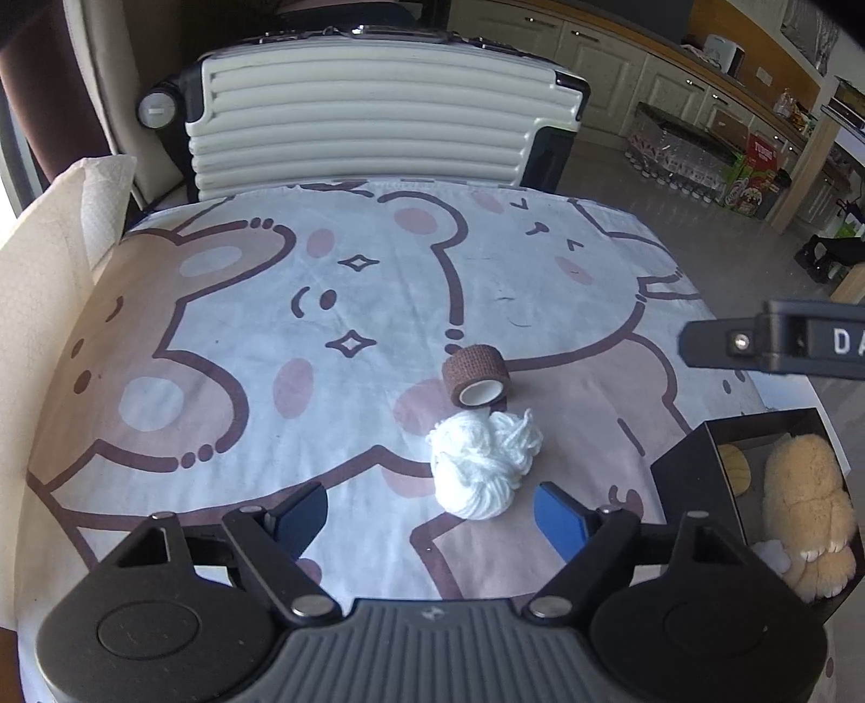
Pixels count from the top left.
Q: to bring the white suitcase at pixel <369, 124> to the black box at pixel <682, 471>, closer to camera or farther from camera?
A: closer
Q: In the image, should the brown tape roll move up or down to reach the white suitcase at pixel <369, 124>?
A: up
Q: The brown tape roll is where the bear-print cloth at pixel <217, 325> has to end up. Which way does it move, left or right?
A: right
Q: If the robot picked up the bear-print cloth at pixel <217, 325>, would it need to carry it left or right to reach the black box at pixel <682, 471>?
A: right
